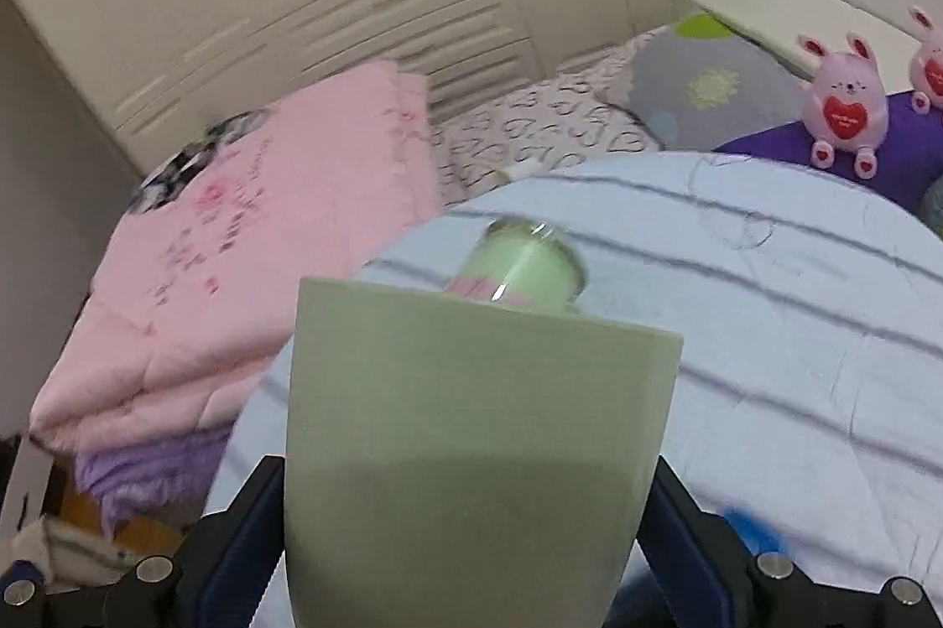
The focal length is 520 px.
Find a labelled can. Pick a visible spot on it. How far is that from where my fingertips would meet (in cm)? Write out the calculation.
Where the fingertips would meet: at (464, 472), depth: about 12.9 cm
Labelled can: at (522, 264), depth: about 26.3 cm
Forward = object depth - fingertip depth = 26.3 - 12.9 = 13.4 cm
Right of the fingertips: about 3.1 cm
Down from the fingertips: about -7.0 cm
Total distance = sqrt(forward^2 + right^2 + down^2) = sqrt(13.4^2 + 3.1^2 + (-7.0)^2) = 15.4 cm
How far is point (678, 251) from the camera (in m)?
0.30
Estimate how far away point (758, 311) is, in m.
0.26
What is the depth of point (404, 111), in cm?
112.4
